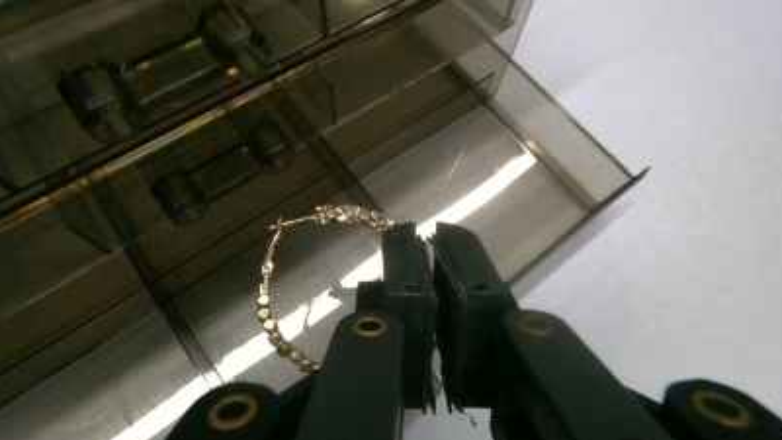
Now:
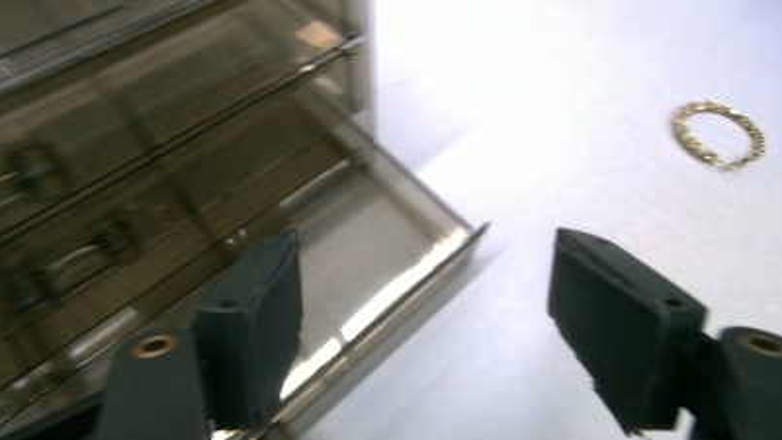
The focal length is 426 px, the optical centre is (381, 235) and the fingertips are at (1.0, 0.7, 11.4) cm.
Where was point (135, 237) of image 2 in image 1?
[290, 143]
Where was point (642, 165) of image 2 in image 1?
out of view
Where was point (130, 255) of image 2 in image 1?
[280, 161]
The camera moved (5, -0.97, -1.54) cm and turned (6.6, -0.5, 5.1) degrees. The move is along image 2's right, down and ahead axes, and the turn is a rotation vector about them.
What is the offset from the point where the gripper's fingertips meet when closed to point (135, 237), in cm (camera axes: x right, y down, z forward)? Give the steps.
Match in image 1: (290, 143)
Lens distortion: small
With the camera's turn undone = (290, 143) rotated by (-6.6, 0.5, -5.1) degrees = (290, 201)
Shift in x = 290 - 135 = 155 px
Pixels from centre = 290 - 381 = -91 px
Depth = (focal length · move right - pixels from centre · move ahead) / shift = (426 · 5 - (-91) · (-1.54)) / 155 = (2130 - 140.14) / 155 = 1989.86 / 155 = 12.8 cm
Right of the camera = (x - centre x) · depth / focal length = (135 - 381) · 12.8 / 426 = -7.4 cm
Down from the camera = (y - centre y) · depth / focal length = (237 - 235) · 12.8 / 426 = 0.1 cm
Offset = (right, down, depth) - fingertips = (-7.4, 0.1, 12.8) - (1.0, 0.7, 11.4) = (-8.4, -0.6, 1.4) cm
If I closed now, would that point be between the fingertips? no
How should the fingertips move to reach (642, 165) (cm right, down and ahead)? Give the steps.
Match in image 1: out of view, so can't triangulate
Estimated depth ≈ 21.1 cm
Right of the camera = (x - centre x) · depth / focal length = (642 - 381) · 21.1 / 426 = 12.9 cm
Down from the camera = (y - centre y) · depth / focal length = (165 - 235) · 21.1 / 426 = -3.5 cm
Offset = (right, down, depth) - fingertips = (12.9, -3.5, 21.1) - (1.0, 0.7, 11.4) = (11.9, -4.2, 9.7) cm
If I closed now, would that point be between the fingertips? no
